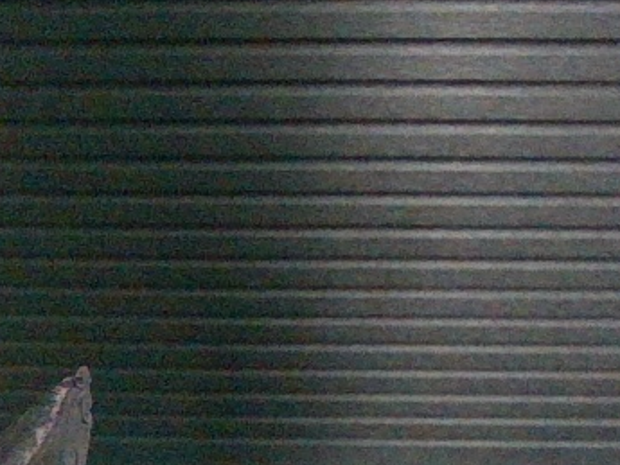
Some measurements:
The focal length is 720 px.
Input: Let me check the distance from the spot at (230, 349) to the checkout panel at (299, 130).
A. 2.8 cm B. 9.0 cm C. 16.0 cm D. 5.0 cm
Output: C. 16.0 cm
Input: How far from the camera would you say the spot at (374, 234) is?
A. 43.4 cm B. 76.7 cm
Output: A. 43.4 cm
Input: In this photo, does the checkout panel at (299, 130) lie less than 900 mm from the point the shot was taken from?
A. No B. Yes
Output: B. Yes
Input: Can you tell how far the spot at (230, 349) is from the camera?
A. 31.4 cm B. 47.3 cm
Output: B. 47.3 cm
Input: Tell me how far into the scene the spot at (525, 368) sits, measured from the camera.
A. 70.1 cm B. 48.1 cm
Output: B. 48.1 cm
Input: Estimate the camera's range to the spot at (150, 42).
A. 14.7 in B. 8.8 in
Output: A. 14.7 in
